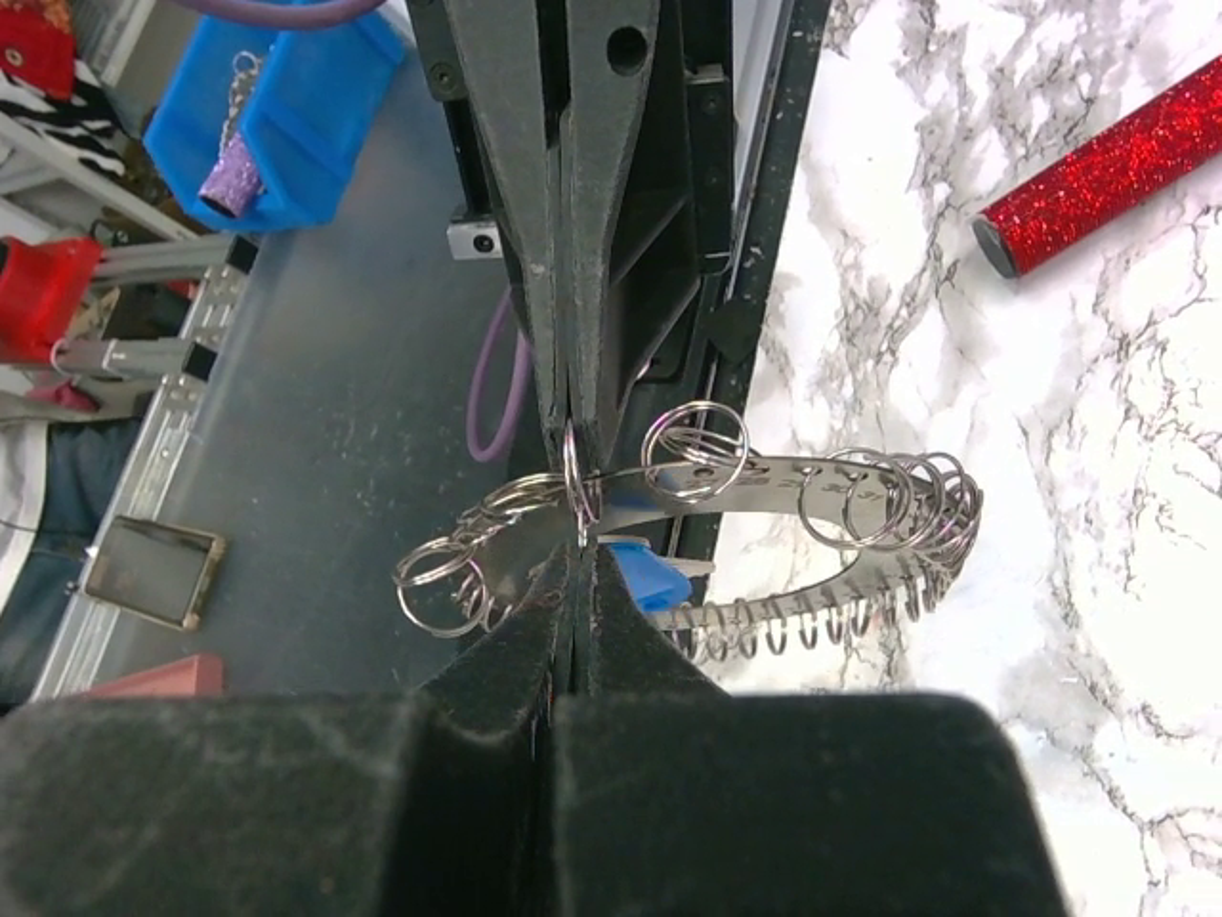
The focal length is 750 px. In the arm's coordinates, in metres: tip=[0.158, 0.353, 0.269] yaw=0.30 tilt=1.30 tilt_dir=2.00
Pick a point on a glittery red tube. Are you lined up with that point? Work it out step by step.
Glittery red tube: pixel (1152, 148)
Going straight down, the gripper lands at: (835, 686)
Gap right in the picture ≈ 0.181 m
Gap up in the picture ≈ 0.224 m
Picture right, in the arm's axes = (cos(yaw), sin(yaw)) = (cos(0.30), sin(0.30)) = (0.955, 0.296)
Picture up, in the arm's axes = (-sin(yaw), cos(yaw)) = (-0.296, 0.955)
Move = gap right * picture right + gap up * picture up = 0.181 * (0.955, 0.296) + 0.224 * (-0.296, 0.955) = (0.107, 0.267) m
Goal = tip + move = (0.158, 0.353) + (0.107, 0.267) = (0.265, 0.620) m
Distance to move = sqrt(0.107^2 + 0.267^2) = 0.288 m
Lined up (within 0.02 m)? 0.288 >= 0.02, so no
